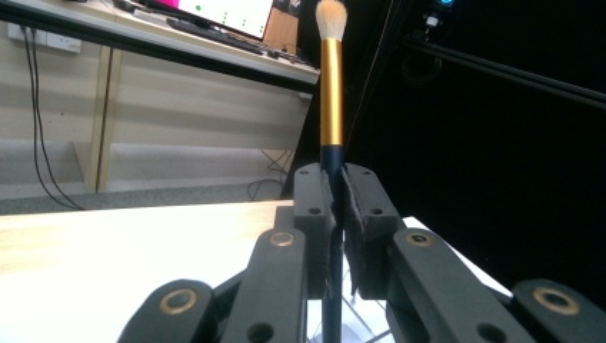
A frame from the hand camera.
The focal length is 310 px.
The spot at (269, 116) and the spot at (127, 117): which is further from the camera?
spot at (269, 116)
Let me know the depth of the spot at (60, 183). Report lengths in metres. Leave out the unit.
1.30
Need depth of the spot at (57, 307) from the camera. Report lengths in metres. Leave out the unit.
0.21
